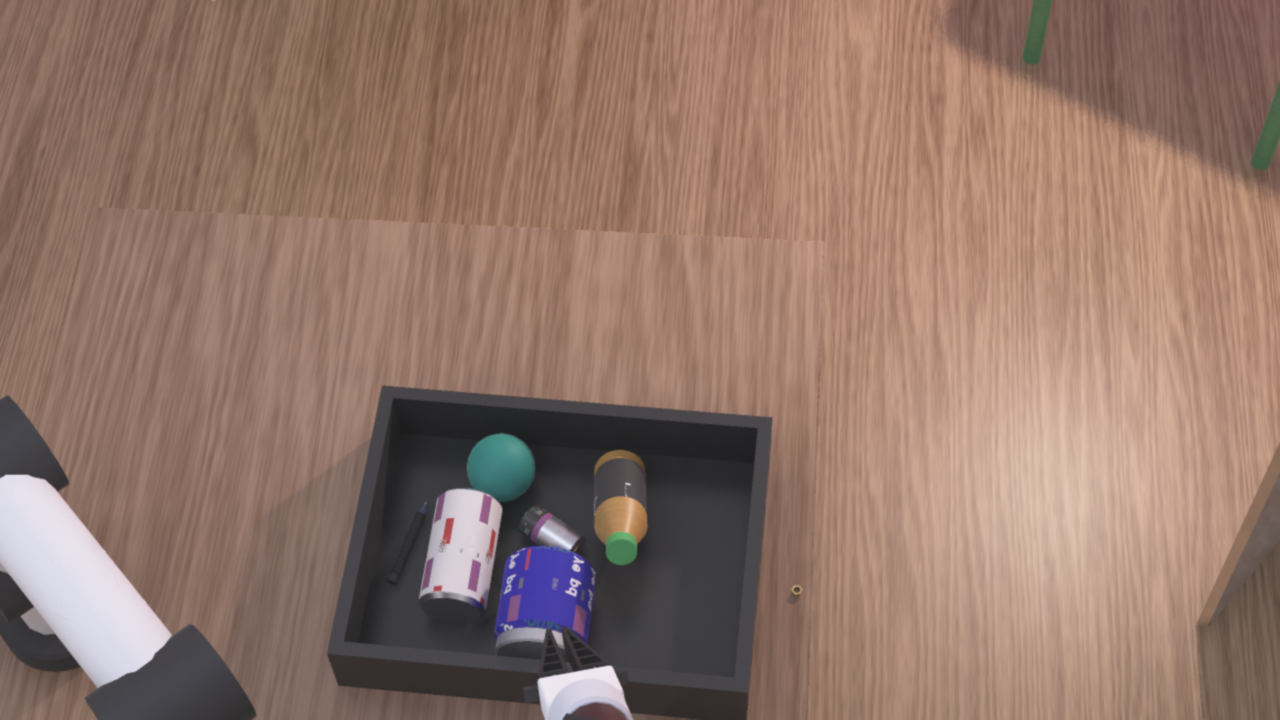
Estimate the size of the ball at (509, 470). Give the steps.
Real size ≈ 6.8 cm
Edge pixels: (472, 450), (531, 482)
Size in pixels = √((531 − 472)² + (482 − 450)²) = 67 px
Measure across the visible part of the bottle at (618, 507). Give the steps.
Real size ≈ 5.1 cm
Edge pixels: (594, 507), (646, 507)
Size in pixels = 646 − 594 = 52 px
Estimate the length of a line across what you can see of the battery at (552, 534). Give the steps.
Real size ≈ 6.7 cm
Edge pixels: (524, 516), (579, 552)
Size in pixels = √((579 − 524)² + (552 − 516)²) = 66 px
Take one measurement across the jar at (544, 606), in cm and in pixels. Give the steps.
Real size ≈ 10.7 cm
Edge pixels: (538, 658), (553, 547)
Size in pixels = √((553 − 538)² + (658 − 547)²) = 112 px
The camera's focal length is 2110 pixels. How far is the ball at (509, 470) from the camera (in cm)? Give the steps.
Distance = focal length × real size ÷ size in pixels = 2110 × 6.8 ÷ 67 = 214.1 cm
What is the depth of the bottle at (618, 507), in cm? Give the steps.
Distance = focal length × real size ÷ size in pixels = 2110 × 5.1 ÷ 52 = 206.9 cm
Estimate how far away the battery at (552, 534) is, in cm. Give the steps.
Distance = focal length × real size ÷ size in pixels = 2110 × 6.7 ÷ 66 = 214.2 cm
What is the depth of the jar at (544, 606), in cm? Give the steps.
Distance = focal length × real size ÷ size in pixels = 2110 × 10.7 ÷ 112 = 201.6 cm
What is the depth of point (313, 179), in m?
3.158
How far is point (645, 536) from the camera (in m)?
2.142
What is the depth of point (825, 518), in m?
2.831
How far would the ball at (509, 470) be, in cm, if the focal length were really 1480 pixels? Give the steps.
Distance = focal length × real size ÷ size in pixels = 1480 × 6.8 ÷ 67 = 150.2 cm
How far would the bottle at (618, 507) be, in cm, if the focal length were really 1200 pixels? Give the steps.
Distance = focal length × real size ÷ size in pixels = 1200 × 5.1 ÷ 52 = 117.7 cm
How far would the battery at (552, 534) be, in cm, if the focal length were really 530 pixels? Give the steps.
Distance = focal length × real size ÷ size in pixels = 530 × 6.7 ÷ 66 = 53.8 cm
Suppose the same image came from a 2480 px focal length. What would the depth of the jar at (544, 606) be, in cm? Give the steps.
Distance = focal length × real size ÷ size in pixels = 2480 × 10.7 ÷ 112 = 236.9 cm
